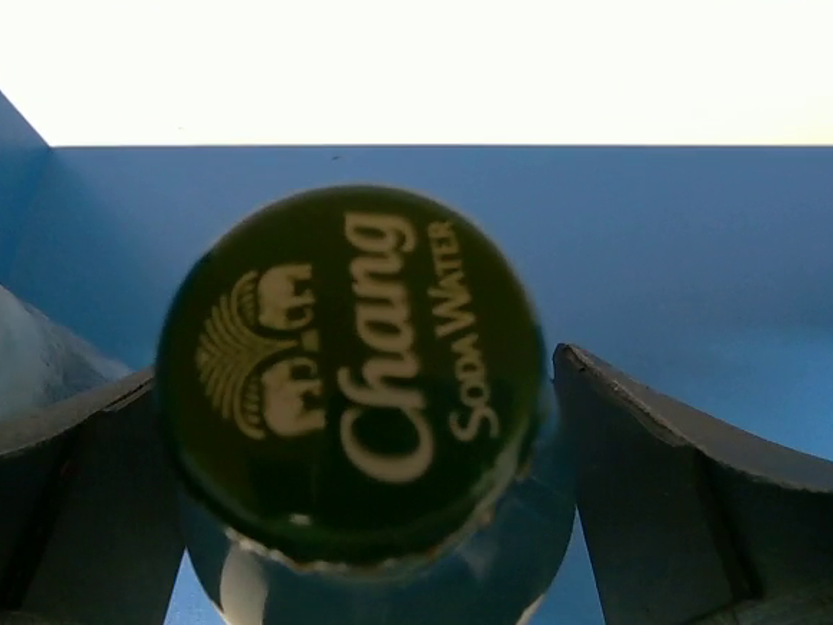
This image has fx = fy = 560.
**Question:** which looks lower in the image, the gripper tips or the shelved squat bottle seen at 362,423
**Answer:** the shelved squat bottle seen at 362,423

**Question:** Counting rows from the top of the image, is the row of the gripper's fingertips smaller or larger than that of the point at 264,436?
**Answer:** smaller

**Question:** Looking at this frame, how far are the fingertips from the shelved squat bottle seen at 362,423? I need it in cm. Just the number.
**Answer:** 6.9

